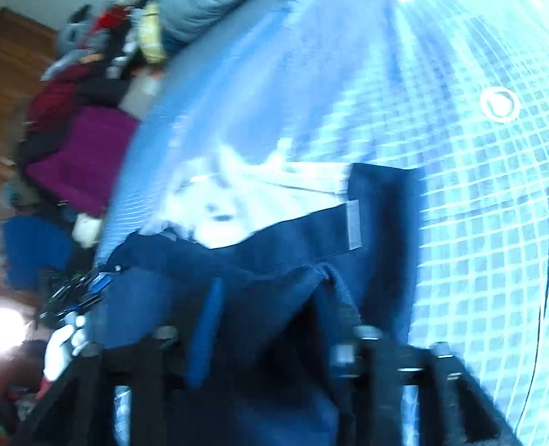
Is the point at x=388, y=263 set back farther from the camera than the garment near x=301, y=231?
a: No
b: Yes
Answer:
a
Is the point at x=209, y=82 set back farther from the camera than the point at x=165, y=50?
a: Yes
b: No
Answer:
b
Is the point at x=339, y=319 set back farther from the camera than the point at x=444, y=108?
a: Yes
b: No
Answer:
b
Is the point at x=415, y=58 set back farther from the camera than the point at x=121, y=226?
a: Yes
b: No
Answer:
b
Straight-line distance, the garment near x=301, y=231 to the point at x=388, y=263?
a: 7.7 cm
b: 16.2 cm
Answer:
a
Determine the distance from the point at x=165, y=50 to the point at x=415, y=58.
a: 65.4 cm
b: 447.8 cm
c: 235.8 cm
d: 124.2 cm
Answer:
d
